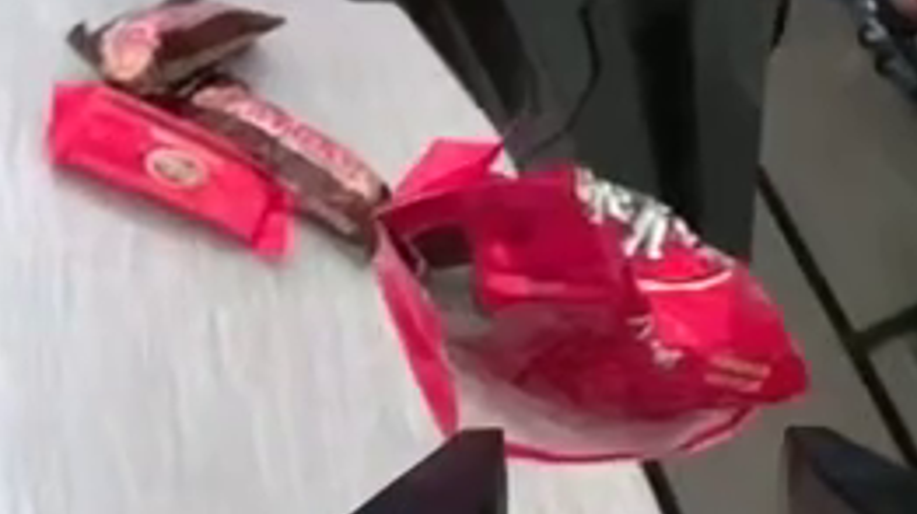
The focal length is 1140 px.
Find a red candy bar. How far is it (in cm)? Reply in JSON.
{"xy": [138, 148], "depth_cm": 38.9}
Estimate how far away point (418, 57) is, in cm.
55.0
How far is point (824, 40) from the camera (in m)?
3.374
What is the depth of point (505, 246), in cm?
10.8
